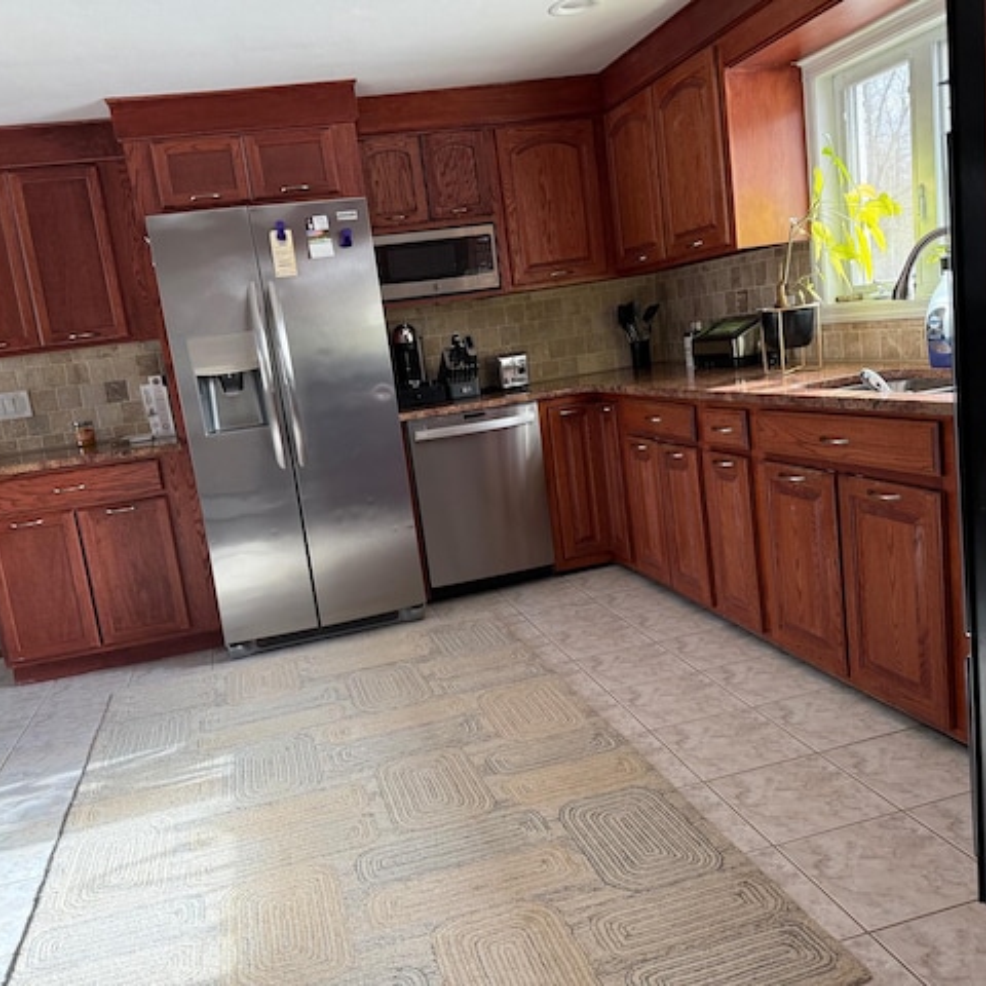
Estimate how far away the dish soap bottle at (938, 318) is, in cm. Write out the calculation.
Endpoints: (940, 259), (939, 368)
Actual size ≈ 30.3 cm
Size in pixels = √((940 − 939)² + (368 − 259)²) = 109 px
Focal length ≈ 880 px
Distance = focal length × actual size ÷ size in pixels = 880 × 30.3 ÷ 109 = 244.6 cm
